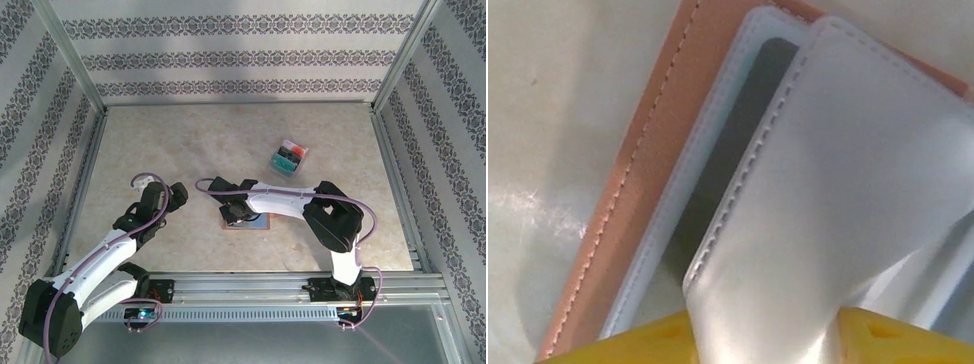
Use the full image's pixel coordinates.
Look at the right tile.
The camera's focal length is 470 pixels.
[INFO] the dark panel located at (733, 138) length estimate: 5.4 centimetres
[INFO] dist the card holder located at (650, 145) to the dark panel located at (733, 138): 1.9 centimetres
